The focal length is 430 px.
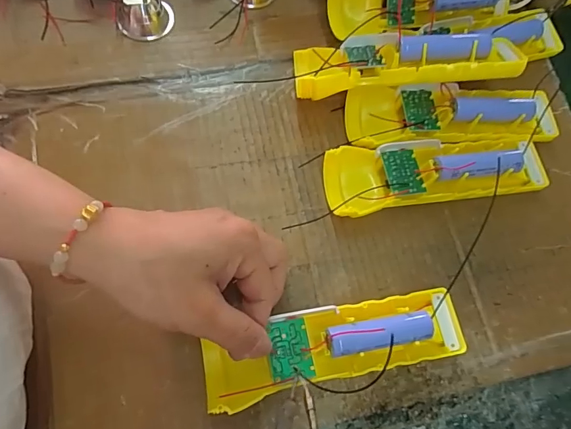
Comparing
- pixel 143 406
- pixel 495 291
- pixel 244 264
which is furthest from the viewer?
pixel 495 291

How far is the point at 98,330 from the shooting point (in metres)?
0.28

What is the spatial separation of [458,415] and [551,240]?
5.41 inches

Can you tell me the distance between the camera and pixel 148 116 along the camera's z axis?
32.6cm

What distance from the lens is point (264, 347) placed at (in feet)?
0.79

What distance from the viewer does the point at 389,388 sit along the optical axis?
26.9 centimetres

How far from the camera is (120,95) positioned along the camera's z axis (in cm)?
32.6

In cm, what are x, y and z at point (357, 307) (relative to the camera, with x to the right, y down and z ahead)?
(4.5, 5.8, 26.8)

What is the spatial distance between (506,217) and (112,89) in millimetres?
305

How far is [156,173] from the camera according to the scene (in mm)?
314

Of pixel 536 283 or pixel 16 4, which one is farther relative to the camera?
pixel 16 4

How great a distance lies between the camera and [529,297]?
28.8 cm

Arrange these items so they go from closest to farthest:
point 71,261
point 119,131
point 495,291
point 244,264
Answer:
1. point 71,261
2. point 244,264
3. point 495,291
4. point 119,131

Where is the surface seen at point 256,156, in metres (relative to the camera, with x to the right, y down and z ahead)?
(-0.022, -0.043, 0.321)

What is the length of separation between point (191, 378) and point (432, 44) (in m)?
0.27

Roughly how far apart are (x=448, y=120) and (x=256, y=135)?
141mm

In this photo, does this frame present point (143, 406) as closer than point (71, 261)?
No

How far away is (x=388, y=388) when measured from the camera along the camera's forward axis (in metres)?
0.27

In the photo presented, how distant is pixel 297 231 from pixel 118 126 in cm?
15.7

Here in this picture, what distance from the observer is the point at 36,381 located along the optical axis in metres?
0.26

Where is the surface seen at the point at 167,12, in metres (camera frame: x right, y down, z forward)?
(-0.095, -0.163, 0.344)

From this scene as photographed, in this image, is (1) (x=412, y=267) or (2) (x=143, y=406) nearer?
(2) (x=143, y=406)

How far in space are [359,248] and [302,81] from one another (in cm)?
12.3
